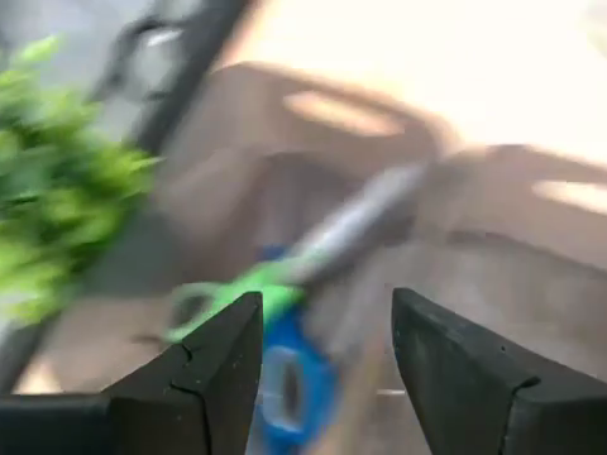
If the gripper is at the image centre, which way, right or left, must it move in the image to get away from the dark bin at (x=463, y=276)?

Left

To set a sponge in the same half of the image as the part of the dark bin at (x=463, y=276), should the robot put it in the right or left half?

Right

